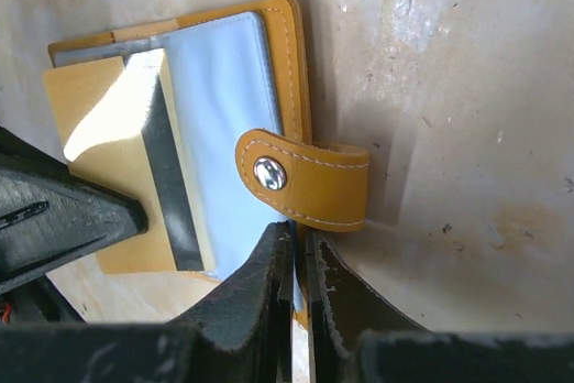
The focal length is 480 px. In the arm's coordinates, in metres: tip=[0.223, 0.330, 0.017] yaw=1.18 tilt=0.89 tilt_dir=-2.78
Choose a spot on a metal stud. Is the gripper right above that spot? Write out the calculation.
Metal stud: pixel (268, 171)
Going straight down, the gripper lands at: (311, 226)
Offset right in the image ≈ -0.001 m
Offset up in the image ≈ 0.021 m
Image right, in the arm's axes = (cos(yaw), sin(yaw)) = (cos(1.18), sin(1.18)) = (0.381, 0.925)
Image up, in the arm's axes = (-sin(yaw), cos(yaw)) = (-0.925, 0.381)
Move = offset right · image right + offset up · image up = -0.001 · (0.381, 0.925) + 0.021 · (-0.925, 0.381) = (-0.020, 0.007) m
Target = tip + move = (0.223, 0.330) + (-0.020, 0.007) = (0.203, 0.337) m
Distance to move = √((-0.020)² + 0.007²) = 0.021 m
Lined up (within 0.02 m)? 0.021 ≥ 0.02, so no
